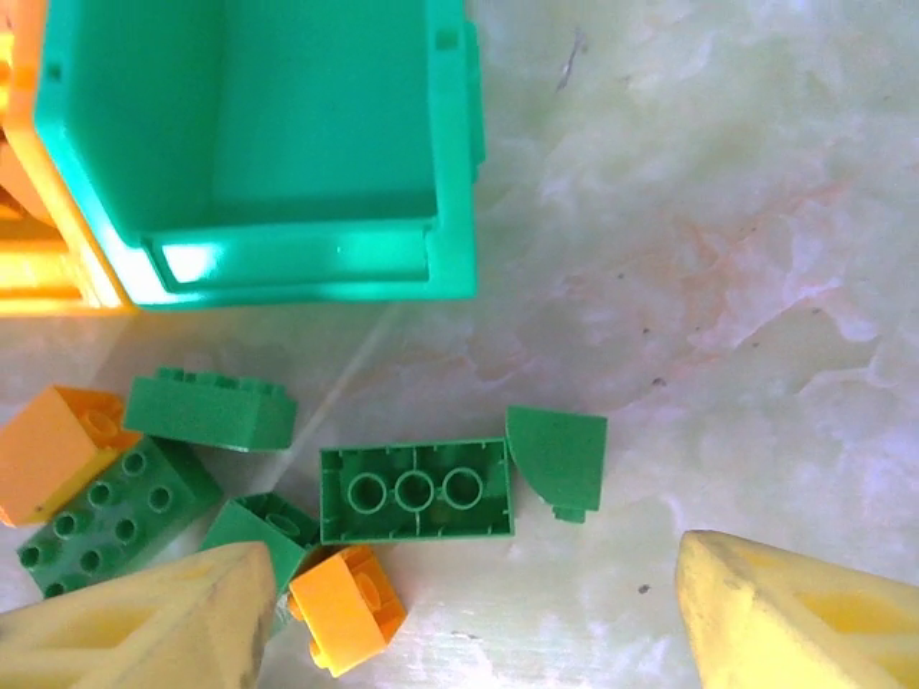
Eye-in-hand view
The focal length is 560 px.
<question>Which direction, as seen by the camera, would carry the long green brick at pixel column 415, row 491 away from the loose legos at pixel column 208, row 409 rather than toward it: left or right?
(1) right
(2) left</question>
<answer>(1)</answer>
<question>Starting at the loose legos at pixel column 208, row 409 in the picture, which horizontal direction leads away from the long green brick at pixel column 415, row 491, right or left?
(1) left
(2) right</question>
<answer>(1)</answer>
